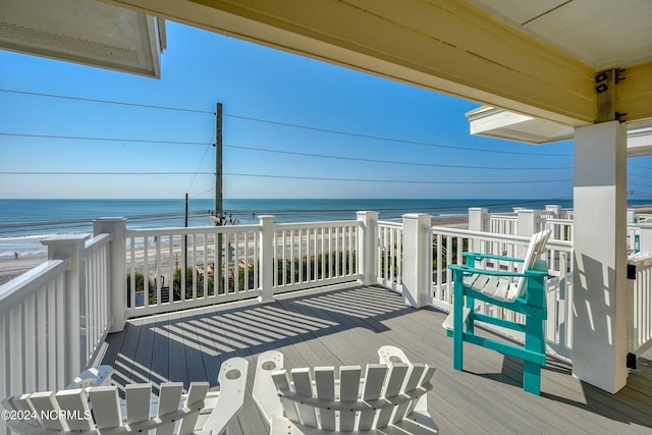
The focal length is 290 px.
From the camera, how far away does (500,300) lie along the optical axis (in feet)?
7.04

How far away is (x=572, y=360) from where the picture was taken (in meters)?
2.27

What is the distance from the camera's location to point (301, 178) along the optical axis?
24500 millimetres

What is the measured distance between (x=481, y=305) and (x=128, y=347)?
3.74 m

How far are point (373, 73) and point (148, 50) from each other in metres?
1.74

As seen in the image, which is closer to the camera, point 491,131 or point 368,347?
point 368,347

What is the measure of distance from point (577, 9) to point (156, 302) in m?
4.14

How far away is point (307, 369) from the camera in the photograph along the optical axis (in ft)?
3.09

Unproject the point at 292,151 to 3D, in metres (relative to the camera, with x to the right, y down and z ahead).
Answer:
(-2.70, -5.39, 23.89)

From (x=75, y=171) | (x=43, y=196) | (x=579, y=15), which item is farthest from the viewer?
(x=43, y=196)

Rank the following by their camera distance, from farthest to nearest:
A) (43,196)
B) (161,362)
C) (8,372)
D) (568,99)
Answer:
(43,196)
(161,362)
(568,99)
(8,372)

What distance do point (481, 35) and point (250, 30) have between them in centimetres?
126

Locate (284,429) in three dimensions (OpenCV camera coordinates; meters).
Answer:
(-0.14, 0.72, 1.00)

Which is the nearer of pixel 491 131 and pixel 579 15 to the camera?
pixel 579 15

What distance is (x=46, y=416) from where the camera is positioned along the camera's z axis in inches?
29.0

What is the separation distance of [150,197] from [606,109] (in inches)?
1341

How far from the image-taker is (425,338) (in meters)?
2.77

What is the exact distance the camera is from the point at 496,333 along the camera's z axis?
9.37 ft

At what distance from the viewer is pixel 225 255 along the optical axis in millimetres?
3480

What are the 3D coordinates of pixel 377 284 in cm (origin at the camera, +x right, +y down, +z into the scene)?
(77, 100, 438)

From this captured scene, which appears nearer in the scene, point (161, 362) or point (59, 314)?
point (59, 314)

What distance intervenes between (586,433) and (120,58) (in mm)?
3914

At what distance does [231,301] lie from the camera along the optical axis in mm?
3691
